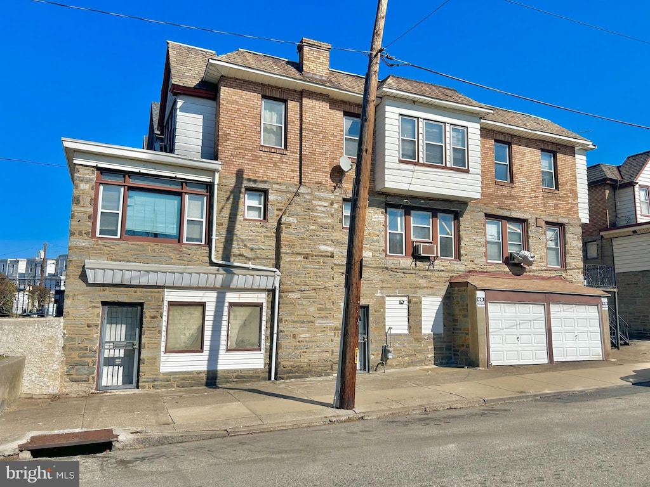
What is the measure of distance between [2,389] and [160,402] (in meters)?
3.05

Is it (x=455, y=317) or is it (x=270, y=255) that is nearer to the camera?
(x=270, y=255)

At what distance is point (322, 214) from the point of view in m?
14.9

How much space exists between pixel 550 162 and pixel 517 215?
3223 millimetres

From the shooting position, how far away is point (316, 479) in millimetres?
5793

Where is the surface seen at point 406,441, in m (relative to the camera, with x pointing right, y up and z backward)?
(1.28, -3.12, -7.57)

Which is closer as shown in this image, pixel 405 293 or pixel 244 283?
pixel 244 283

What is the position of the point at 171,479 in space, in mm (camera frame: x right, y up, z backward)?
(-1925, -2961, -6043)

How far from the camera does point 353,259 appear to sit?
10391 mm

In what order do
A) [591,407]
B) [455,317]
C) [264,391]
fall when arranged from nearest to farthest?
[591,407]
[264,391]
[455,317]

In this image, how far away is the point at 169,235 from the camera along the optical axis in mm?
13250

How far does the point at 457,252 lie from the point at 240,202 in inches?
322

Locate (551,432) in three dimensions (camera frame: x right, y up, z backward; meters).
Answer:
(3.68, -3.07, -7.82)

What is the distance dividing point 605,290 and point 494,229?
6497 millimetres

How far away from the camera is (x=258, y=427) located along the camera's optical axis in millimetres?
8875

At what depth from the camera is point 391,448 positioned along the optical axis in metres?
7.20

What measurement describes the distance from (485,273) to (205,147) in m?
10.8

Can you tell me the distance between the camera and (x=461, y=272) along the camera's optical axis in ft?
56.7

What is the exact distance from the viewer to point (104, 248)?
40.7 ft

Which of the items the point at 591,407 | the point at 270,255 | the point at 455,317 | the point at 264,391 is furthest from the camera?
the point at 455,317

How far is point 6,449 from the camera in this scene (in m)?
7.30

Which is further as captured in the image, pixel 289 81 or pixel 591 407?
pixel 289 81

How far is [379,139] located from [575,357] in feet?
34.4
